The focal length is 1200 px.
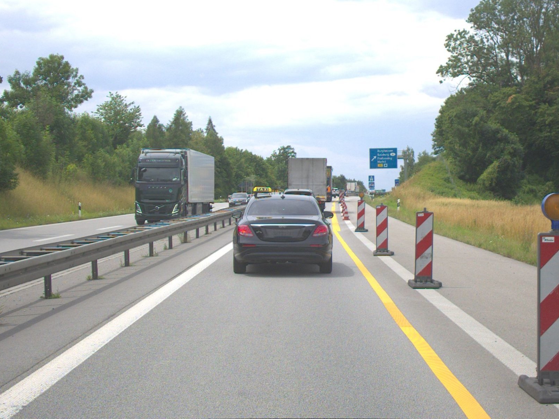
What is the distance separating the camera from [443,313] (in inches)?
588

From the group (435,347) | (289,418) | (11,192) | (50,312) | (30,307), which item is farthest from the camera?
(11,192)

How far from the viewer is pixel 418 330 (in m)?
13.2

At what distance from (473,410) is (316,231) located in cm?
1214

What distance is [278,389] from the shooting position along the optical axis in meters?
9.13

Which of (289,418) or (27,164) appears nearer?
(289,418)

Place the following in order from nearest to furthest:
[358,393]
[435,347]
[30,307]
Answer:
[358,393]
[435,347]
[30,307]

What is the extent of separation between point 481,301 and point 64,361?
7.53 m

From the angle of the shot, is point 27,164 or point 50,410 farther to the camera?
point 27,164

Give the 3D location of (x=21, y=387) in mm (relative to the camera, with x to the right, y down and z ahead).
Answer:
(-1997, 1367, 9283)

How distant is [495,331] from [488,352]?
1780 mm

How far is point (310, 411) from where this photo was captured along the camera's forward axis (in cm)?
842

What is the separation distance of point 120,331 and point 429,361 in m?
3.81

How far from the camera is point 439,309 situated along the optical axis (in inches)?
607

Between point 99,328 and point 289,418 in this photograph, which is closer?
point 289,418

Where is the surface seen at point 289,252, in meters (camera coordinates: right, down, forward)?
(0.18, 0.73, 20.43)

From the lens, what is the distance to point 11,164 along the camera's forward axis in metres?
72.1

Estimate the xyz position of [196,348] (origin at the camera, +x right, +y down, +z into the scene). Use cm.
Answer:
(-81, 134, 1159)

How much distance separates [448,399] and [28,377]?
137 inches

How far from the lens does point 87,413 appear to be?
8.21 meters

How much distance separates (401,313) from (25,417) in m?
7.56

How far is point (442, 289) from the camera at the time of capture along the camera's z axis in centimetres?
1889

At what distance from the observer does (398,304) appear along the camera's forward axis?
16.2 metres
